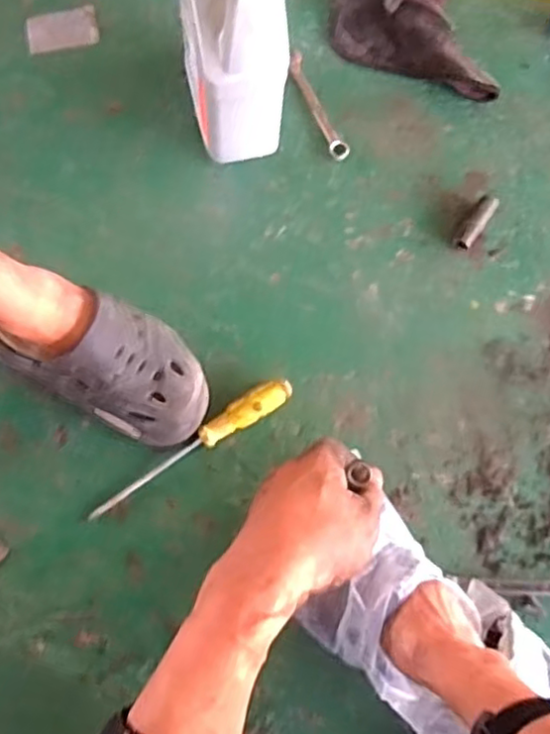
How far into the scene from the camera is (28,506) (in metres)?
0.72

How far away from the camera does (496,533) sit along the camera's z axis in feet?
2.44

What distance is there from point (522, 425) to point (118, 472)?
1.501 feet

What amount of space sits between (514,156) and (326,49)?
0.978ft

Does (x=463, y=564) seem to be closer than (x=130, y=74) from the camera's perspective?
Yes

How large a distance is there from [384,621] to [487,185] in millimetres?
553

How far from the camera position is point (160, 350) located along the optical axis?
73.1cm

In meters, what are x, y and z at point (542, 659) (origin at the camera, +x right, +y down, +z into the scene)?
(0.248, 0.272, 0.663)

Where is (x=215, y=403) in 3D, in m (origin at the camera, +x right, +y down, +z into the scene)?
(-0.070, 0.042, 0.773)

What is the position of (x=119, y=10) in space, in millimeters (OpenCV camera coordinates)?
(-228, -524, 924)

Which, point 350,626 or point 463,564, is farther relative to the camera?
point 463,564

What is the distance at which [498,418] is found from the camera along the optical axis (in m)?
0.78

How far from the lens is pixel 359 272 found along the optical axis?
0.83m

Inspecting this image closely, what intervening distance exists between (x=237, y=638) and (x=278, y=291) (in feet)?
1.75

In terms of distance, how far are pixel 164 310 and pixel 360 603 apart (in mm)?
391

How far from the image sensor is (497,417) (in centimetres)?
78.0

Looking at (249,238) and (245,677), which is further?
(249,238)

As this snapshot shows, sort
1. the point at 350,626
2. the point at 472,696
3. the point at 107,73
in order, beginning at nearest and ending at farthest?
the point at 472,696
the point at 350,626
the point at 107,73

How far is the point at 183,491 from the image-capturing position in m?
0.74

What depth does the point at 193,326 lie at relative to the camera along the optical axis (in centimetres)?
79.3

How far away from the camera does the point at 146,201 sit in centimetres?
85.1

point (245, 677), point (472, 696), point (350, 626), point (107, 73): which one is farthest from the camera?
point (107, 73)
